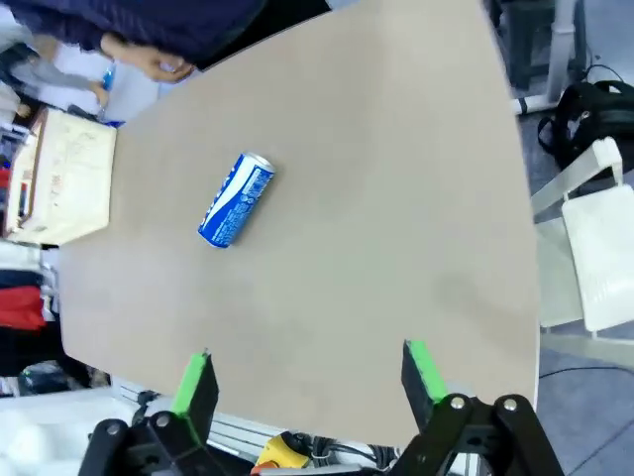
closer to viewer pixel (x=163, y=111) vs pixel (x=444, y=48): pixel (x=444, y=48)
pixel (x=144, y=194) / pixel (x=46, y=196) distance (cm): 23
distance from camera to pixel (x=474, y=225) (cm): 34
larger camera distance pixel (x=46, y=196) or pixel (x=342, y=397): pixel (x=46, y=196)
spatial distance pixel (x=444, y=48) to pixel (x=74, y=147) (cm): 75
